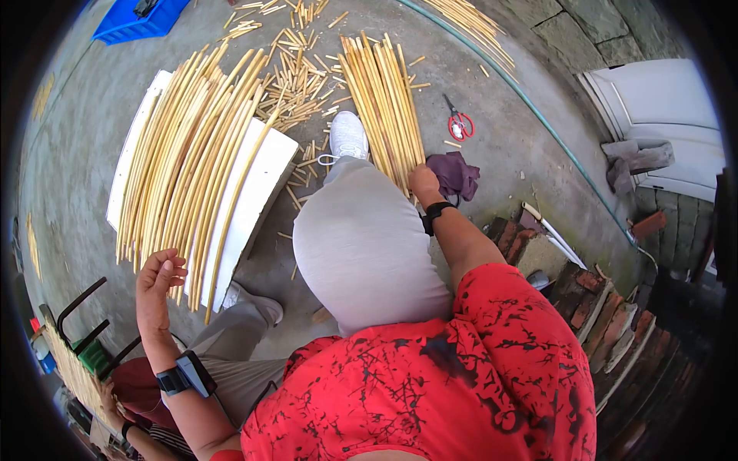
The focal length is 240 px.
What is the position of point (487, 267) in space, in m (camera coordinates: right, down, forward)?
(0.143, 0.049, 0.262)

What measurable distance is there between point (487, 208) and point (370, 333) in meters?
0.664

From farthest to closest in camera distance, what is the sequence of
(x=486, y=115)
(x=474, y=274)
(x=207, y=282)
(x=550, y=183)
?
(x=550, y=183) > (x=486, y=115) > (x=207, y=282) > (x=474, y=274)

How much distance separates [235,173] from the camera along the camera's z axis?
0.365 metres

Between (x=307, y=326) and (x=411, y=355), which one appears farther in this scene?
(x=307, y=326)

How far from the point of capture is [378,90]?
562 millimetres

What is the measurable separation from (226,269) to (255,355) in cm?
51.1

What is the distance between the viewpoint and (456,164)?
2.035 feet

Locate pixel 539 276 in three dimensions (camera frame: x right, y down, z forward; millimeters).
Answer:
(482, 139, 539)

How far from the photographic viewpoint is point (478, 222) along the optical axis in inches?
28.85

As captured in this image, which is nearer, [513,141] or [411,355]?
[411,355]

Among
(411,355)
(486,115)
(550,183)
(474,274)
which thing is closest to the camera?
(411,355)

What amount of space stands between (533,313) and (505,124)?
75.4cm

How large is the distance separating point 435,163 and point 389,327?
0.545 metres

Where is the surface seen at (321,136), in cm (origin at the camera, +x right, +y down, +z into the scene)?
(-13.2, -24.6, 59.4)

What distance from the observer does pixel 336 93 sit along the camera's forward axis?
577mm

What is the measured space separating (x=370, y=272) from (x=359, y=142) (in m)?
0.467

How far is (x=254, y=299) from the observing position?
23.77 inches

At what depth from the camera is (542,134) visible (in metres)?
0.704

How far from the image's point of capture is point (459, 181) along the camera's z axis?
623 millimetres

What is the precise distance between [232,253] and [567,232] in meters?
1.253

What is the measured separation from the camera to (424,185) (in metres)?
0.519

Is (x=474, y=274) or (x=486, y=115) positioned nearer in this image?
(x=474, y=274)
